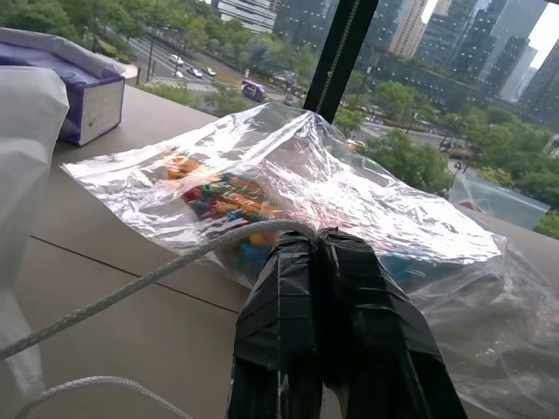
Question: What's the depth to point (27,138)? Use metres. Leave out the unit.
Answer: 0.161

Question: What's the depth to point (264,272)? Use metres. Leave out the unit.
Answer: 0.080

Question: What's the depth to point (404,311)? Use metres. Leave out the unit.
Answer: 0.064

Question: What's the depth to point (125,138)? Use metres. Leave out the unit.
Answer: 0.435

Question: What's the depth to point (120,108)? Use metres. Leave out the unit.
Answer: 0.432

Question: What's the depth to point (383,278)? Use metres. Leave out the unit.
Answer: 0.069

